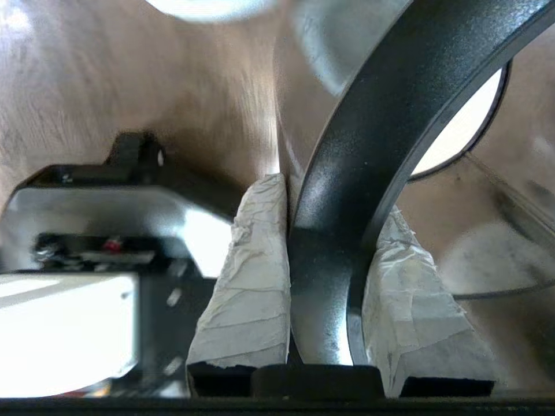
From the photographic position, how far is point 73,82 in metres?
0.754

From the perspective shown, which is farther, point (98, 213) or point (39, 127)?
point (39, 127)

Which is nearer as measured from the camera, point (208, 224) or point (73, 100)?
point (208, 224)

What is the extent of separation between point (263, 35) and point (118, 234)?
0.437 m

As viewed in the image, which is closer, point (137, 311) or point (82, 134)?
point (137, 311)

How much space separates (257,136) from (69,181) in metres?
0.366

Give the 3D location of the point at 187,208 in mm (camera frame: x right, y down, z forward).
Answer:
(-147, 1, 616)

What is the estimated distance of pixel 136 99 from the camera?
0.766m

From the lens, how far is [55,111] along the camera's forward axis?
0.792 metres

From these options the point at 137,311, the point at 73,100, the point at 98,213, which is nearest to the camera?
the point at 137,311

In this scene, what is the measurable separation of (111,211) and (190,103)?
0.914ft

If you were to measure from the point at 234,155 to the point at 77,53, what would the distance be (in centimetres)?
35.5

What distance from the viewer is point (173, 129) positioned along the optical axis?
800 mm

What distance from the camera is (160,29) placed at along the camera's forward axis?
68.6 centimetres

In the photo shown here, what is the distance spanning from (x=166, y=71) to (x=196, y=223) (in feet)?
1.040

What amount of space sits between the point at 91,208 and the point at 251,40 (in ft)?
1.338

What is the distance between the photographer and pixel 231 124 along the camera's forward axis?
0.785m

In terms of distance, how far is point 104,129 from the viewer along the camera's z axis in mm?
810

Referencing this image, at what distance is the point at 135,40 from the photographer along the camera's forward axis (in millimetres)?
701

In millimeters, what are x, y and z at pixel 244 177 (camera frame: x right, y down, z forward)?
(-76, -69, 855)

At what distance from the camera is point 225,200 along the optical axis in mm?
673

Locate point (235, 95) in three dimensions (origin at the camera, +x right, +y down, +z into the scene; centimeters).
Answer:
(-8.5, -22.4, 74.9)

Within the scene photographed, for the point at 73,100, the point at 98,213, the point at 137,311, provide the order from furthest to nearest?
the point at 73,100
the point at 98,213
the point at 137,311
